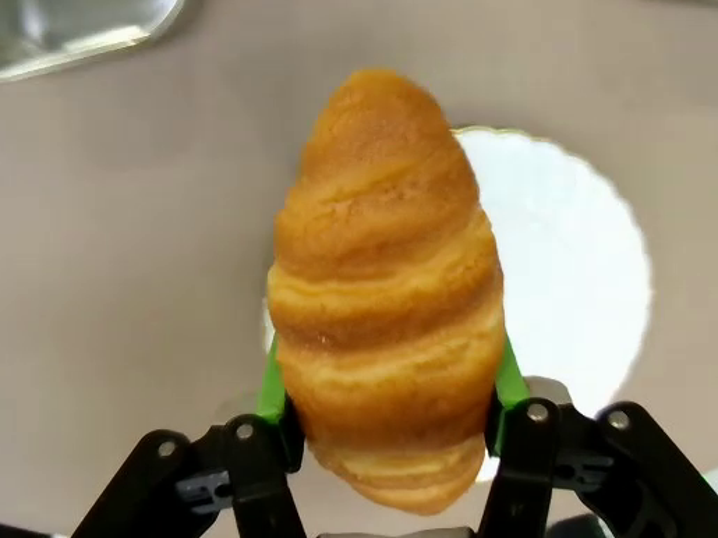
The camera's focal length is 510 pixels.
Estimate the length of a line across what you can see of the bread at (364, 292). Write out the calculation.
True span ≈ 5.4 cm
Edge pixels: (268, 295), (502, 289)
Span in pixels = sqrt((502 - 268)^2 + (295 - 289)^2) = 234 px
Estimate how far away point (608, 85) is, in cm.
25.0
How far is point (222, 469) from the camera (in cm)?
9.7
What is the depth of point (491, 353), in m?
0.11
